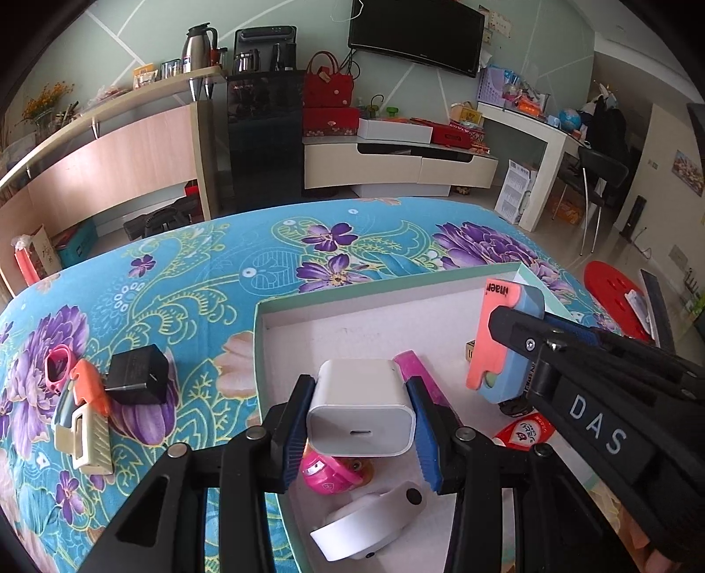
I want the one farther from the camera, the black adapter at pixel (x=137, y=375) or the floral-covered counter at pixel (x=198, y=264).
The floral-covered counter
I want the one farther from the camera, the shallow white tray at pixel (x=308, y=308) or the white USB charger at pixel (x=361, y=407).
The shallow white tray
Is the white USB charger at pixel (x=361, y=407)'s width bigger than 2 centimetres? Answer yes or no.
Yes
